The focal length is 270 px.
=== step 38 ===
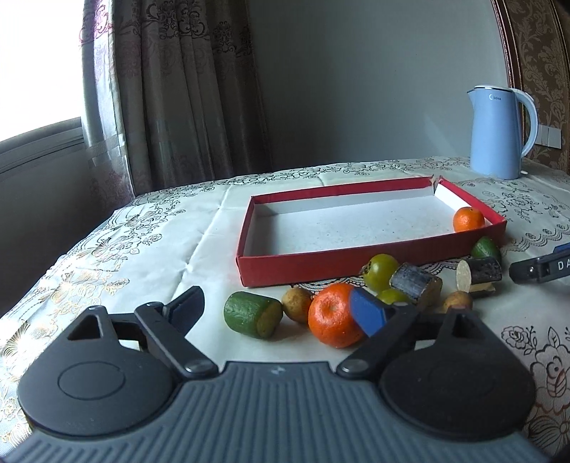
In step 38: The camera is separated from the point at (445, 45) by 30.3 inches.
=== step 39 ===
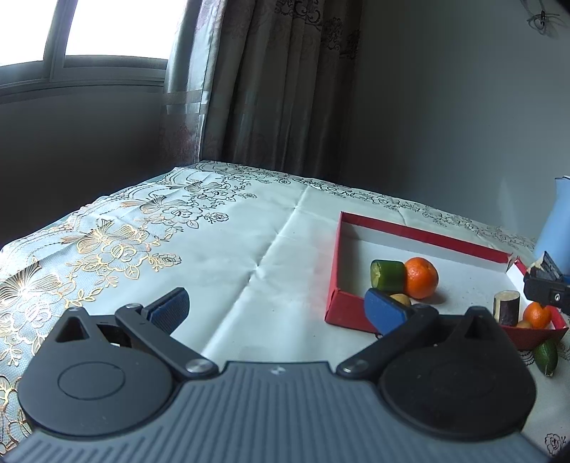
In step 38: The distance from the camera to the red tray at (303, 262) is 9.0 inches.
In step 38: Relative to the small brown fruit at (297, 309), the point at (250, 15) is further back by 34.8 inches.
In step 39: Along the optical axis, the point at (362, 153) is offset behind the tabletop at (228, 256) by 37.2 inches.
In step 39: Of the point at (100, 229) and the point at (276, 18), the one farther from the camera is the point at (276, 18).
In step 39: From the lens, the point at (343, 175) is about 51.2 inches away.
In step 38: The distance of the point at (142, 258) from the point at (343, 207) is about 11.7 inches.
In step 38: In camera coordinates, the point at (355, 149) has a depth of 45.9 inches.
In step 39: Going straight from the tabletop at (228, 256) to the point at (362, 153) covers 44.0 inches.
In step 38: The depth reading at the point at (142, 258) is 12.7 inches.
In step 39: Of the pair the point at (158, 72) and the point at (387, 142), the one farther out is the point at (387, 142).
